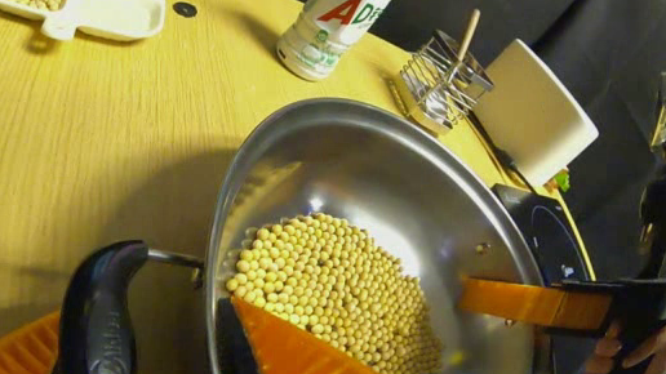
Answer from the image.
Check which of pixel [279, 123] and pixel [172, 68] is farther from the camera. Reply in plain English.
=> As for pixel [279, 123] and pixel [172, 68], the farther away is pixel [172, 68].
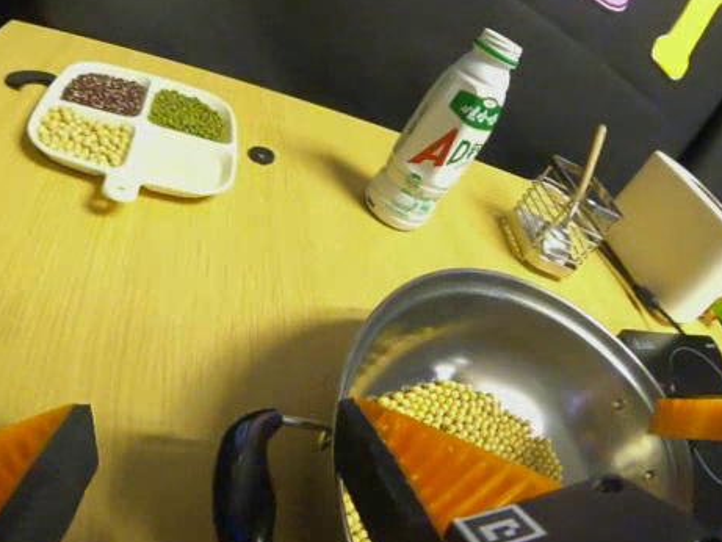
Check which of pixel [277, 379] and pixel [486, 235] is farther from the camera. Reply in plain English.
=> As for pixel [277, 379] and pixel [486, 235], the farther away is pixel [486, 235].
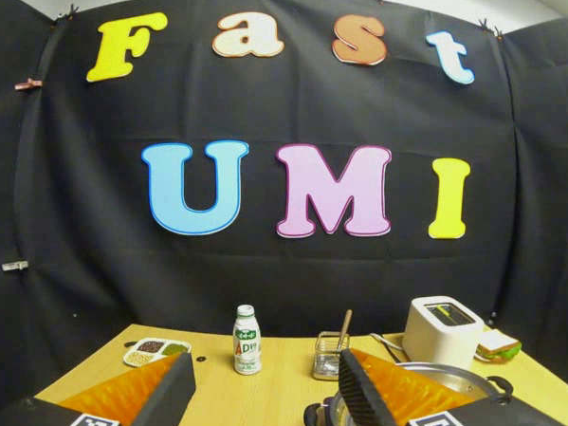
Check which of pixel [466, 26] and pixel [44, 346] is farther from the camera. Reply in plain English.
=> As for pixel [466, 26] and pixel [44, 346], the farther away is pixel [466, 26].
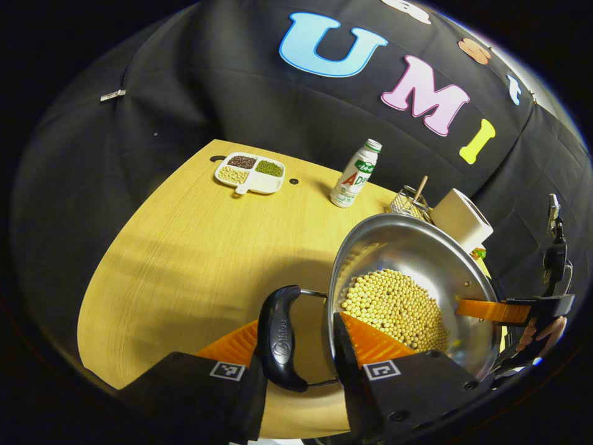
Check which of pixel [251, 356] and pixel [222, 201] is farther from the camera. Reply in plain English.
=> As for pixel [251, 356] and pixel [222, 201], the farther away is pixel [222, 201].
